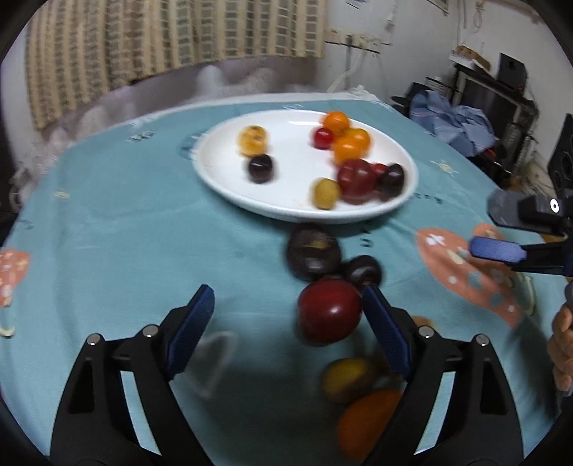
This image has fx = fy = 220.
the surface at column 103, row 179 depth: 232 mm
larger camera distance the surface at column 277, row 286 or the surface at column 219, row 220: the surface at column 219, row 220
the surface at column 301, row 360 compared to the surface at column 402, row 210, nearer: the surface at column 301, row 360
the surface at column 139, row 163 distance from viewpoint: 257 mm
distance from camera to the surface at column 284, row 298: 142 mm
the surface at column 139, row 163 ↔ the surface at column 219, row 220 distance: 190 mm
